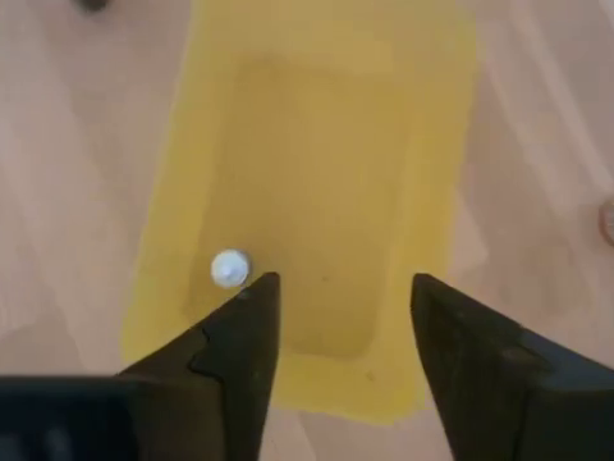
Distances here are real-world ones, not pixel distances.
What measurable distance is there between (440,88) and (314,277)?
0.14m

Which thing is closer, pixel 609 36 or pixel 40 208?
pixel 40 208

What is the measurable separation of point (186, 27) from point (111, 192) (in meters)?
0.10

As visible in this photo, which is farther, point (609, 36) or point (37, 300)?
point (609, 36)

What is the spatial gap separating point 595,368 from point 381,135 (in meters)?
0.20

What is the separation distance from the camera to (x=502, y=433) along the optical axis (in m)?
0.07

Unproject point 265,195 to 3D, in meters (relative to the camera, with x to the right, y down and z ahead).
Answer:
(-0.023, -0.020, 0.234)

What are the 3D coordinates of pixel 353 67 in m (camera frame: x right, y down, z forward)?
(0.028, -0.096, 0.243)

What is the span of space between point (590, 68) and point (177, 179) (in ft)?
0.85

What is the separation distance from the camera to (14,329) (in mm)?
220

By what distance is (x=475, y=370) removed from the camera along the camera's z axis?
77 millimetres

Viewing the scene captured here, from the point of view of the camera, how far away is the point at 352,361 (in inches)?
9.02

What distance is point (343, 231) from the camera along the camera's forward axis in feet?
0.77

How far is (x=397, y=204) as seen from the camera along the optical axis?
23.8 centimetres

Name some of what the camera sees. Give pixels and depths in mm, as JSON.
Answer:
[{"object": "tray", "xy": [325, 167], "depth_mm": 237}]

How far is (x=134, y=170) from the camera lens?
23.1 cm

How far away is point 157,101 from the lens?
0.23 m
